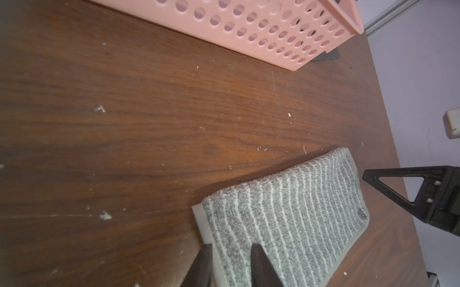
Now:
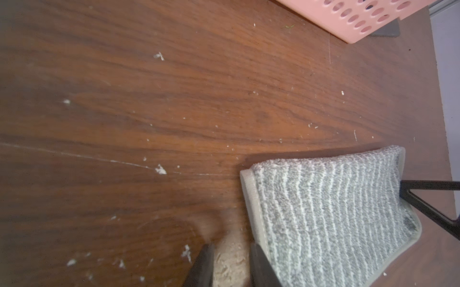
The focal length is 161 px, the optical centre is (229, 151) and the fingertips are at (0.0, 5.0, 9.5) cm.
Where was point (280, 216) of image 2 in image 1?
[234, 239]
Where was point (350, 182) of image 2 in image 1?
[299, 190]
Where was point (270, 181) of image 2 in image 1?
[221, 210]
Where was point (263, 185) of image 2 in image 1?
[214, 216]
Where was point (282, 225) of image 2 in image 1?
[235, 247]
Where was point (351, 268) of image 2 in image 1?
[310, 267]
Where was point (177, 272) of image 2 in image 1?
out of view
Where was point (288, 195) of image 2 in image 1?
[241, 218]
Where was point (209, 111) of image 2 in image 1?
[155, 152]
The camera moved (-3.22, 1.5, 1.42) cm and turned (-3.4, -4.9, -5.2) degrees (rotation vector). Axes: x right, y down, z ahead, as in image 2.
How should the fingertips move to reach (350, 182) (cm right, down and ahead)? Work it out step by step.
Same point in image 1: (299, 190)
Lens distortion: small
Without the rotation = (299, 190) rotated by (3.4, 4.9, 5.2) degrees = (311, 188)
Shift in x = 311 − 350 = -39 px
Pixels from centre = 311 − 229 = 82 px
Depth = (focal length × move right − pixels from centre × move ahead) / shift = (161 × (-3.22) − 82 × 1.42) / (-39) = (-518.42 − 116.44) / (-39) = -634.86 / (-39) = 16.3 cm
Right of the camera ≈ 12.2 cm
Down from the camera ≈ 2.9 cm
Offset = (right, down, depth) − fingertips = (12.2, 2.9, 16.3) − (0.0, 5.0, 9.5) = (12.2, -2.1, 6.8) cm
Would closing now pinch that exact spot? no
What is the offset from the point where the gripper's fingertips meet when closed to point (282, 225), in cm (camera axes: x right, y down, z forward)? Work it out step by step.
Same point in image 1: (235, 247)
Lens distortion: small
Without the rotation = (235, 247) rotated by (3.4, 4.9, 5.2) degrees = (240, 236)
Shift in x = 240 − 282 = -42 px
Pixels from centre = 240 − 229 = 11 px
Depth = (focal length × move right − pixels from centre × move ahead) / shift = (161 × (-3.22) − 11 × 1.42) / (-42) = (-518.42 − 15.62) / (-42) = -534.04 / (-42) = 12.7 cm
Right of the camera ≈ 4.1 cm
Down from the camera ≈ 5.4 cm
Offset = (right, down, depth) − fingertips = (4.1, 5.4, 12.7) − (0.0, 5.0, 9.5) = (4.1, 0.4, 3.2) cm
Would closing now pinch that exact spot? no
